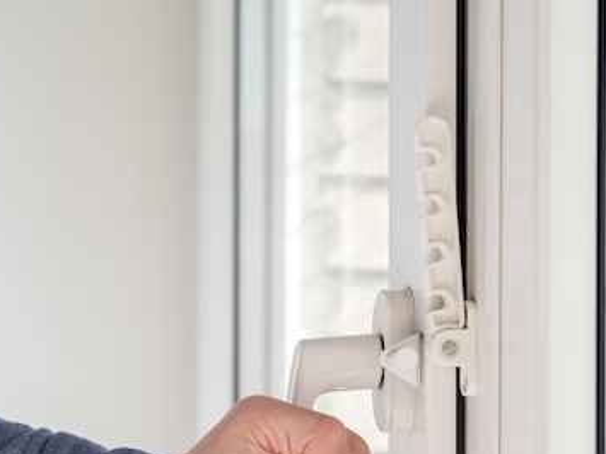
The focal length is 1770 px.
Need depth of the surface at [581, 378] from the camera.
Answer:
72.8 cm
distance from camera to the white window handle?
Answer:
81.3 cm
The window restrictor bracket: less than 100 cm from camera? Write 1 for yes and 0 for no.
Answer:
1
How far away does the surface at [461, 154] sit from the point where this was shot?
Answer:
78.6 cm
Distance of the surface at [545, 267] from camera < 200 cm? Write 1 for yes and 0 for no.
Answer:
1
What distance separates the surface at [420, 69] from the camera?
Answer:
78.9 cm
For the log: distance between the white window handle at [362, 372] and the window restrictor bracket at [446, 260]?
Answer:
7.4 cm
